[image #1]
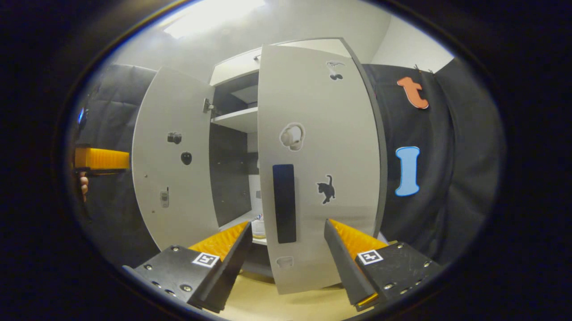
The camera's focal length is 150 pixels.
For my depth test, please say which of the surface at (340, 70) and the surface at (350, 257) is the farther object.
surface at (340, 70)

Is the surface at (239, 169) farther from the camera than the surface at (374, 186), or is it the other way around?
surface at (239, 169)

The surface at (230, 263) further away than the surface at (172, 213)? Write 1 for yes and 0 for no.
0

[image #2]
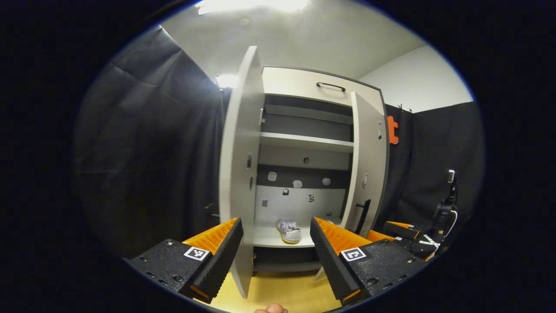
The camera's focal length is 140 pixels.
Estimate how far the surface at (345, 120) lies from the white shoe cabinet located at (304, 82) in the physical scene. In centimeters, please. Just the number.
34.8

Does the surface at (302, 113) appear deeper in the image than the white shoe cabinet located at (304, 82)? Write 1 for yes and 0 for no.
1

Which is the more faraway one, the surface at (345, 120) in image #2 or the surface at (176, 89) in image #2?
surface at (345, 120) in image #2

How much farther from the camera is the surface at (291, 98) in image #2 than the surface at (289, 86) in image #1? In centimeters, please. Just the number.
16.5

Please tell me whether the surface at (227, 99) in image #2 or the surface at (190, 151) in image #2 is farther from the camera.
surface at (227, 99) in image #2

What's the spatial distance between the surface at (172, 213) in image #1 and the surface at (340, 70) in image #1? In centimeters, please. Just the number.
60.6

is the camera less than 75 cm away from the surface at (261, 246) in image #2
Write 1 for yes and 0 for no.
1

